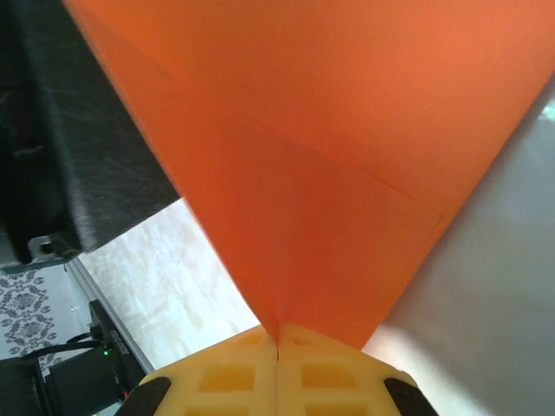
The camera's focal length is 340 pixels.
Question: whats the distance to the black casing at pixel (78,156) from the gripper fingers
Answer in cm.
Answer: 6.7 cm.

